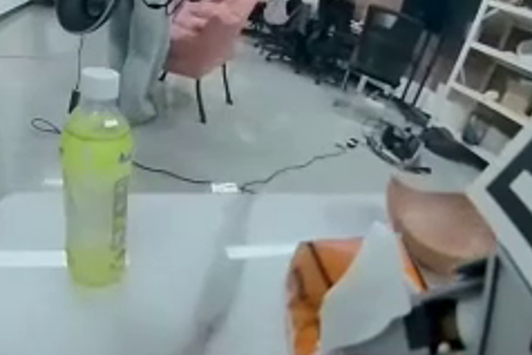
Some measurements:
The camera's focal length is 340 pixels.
Question: which is deeper the pink armchair located at x=209, y=27 or the bottle located at x=95, y=146
[1] the pink armchair [2] the bottle
Answer: [1]

Question: Do you know how wide the bottle located at x=95, y=146 is?
[1] 37.7 centimeters [2] 5.6 centimeters [3] 20.0 centimeters [4] 10.6 centimeters
Answer: [2]

